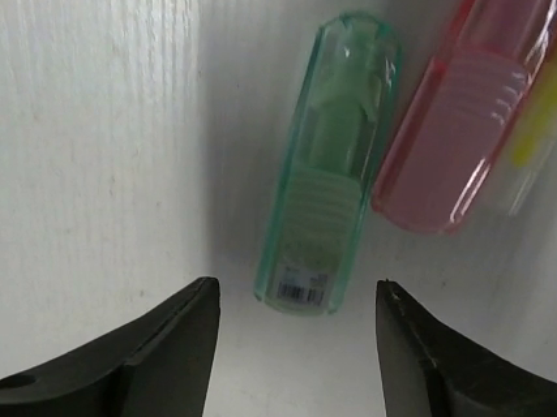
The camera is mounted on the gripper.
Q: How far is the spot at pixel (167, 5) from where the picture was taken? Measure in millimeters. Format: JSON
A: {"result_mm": 124}
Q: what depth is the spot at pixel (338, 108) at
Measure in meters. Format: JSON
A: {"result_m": 0.123}
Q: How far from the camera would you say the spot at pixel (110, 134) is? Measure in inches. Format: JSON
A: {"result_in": 5.6}
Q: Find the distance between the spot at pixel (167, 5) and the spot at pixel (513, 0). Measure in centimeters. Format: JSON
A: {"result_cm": 7.8}
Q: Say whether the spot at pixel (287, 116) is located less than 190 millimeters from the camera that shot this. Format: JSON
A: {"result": true}
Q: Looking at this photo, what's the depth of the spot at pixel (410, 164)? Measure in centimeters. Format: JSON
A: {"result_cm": 13.0}
